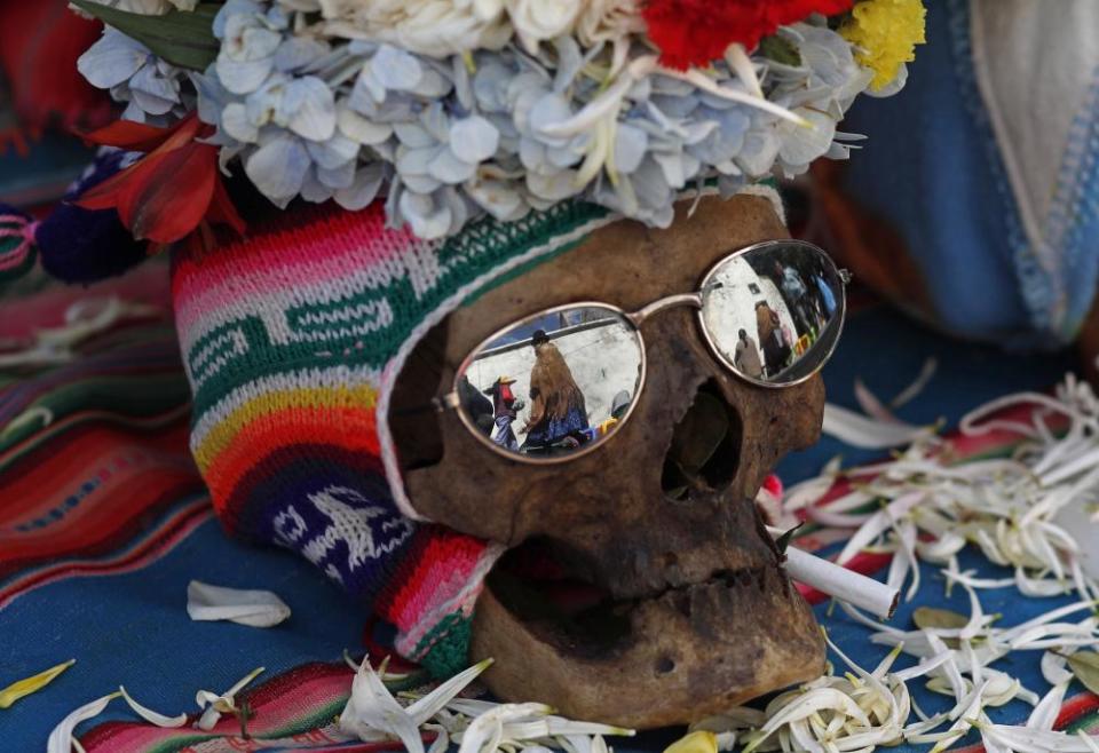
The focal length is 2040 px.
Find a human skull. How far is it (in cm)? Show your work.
Position in the image: (613, 502)
Opposite edges: (599, 232), (645, 727)
Apparent span = √((645 - 599)² + (727 - 232)²) = 497 px
Actual span ≈ 16.6 cm
Distance = focal length · actual span / apparent span = 2040 · 16.6 / 497 = 68.1 cm
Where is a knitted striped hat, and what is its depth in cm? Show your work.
Position in the image: (331, 394)
Opposite edges: (327, 205), (403, 655)
Apparent span = √((403 - 327)² + (655 - 205)²) = 456 px
Actual span ≈ 15.9 cm
Distance = focal length · actual span / apparent span = 2040 · 15.9 / 456 = 71.1 cm
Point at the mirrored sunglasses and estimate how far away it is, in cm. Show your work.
Position in the image: (605, 350)
Opposite edges: (443, 409), (845, 282)
Apparent span = √((845 - 443)² + (409 - 282)²) = 422 px
Actual span ≈ 13.8 cm
Distance = focal length · actual span / apparent span = 2040 · 13.8 / 422 = 66.7 cm
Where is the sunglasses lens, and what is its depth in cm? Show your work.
Position in the image: (552, 381)
Opposite edges: (465, 418), (639, 347)
Apparent span = √((639 - 465)² + (418 - 347)²) = 188 px
Actual span ≈ 6.1 cm
Distance = focal length · actual span / apparent span = 2040 · 6.1 / 188 = 66.2 cm
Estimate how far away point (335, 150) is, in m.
0.647
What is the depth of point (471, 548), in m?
0.697
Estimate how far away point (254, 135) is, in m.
0.653
